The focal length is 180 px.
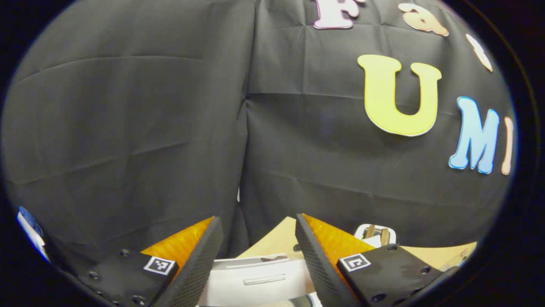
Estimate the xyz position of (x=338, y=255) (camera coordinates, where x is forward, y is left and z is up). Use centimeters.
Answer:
(8.1, -4.1, -7.0)

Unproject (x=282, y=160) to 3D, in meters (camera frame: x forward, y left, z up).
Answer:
(0.722, -0.041, -0.034)

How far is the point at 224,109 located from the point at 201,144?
0.181 meters

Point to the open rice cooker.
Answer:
(258, 294)

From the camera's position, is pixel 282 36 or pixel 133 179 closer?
pixel 133 179

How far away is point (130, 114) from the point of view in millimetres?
398

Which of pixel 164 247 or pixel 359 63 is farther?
pixel 359 63

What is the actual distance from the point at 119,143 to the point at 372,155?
0.847 metres

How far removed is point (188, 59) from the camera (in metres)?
0.480

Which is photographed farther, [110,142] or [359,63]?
[359,63]

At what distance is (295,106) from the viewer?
0.623 m

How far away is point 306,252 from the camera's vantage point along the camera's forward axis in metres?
0.107

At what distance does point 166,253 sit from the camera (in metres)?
0.074

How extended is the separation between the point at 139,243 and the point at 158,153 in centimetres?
47.0

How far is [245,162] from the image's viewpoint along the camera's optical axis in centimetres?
83.1

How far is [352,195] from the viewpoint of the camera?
23.85 inches

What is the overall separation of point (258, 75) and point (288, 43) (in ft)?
0.686

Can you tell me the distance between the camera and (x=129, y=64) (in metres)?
0.337
